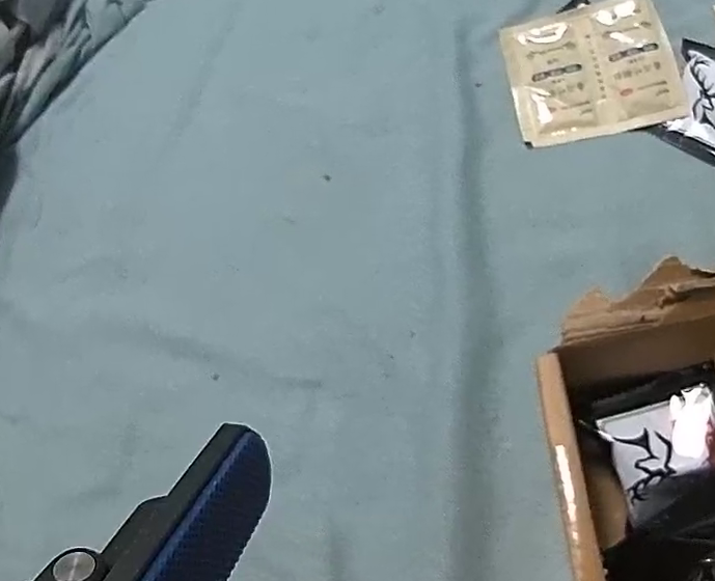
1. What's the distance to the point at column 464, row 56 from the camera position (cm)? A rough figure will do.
39 cm.
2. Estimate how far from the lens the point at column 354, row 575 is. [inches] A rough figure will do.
10 in.
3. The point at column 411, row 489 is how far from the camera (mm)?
254 mm.
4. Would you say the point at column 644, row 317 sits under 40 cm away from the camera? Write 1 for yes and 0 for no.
1
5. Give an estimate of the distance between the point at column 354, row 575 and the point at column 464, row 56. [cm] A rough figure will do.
31 cm.
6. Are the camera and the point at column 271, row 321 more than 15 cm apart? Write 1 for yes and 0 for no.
1
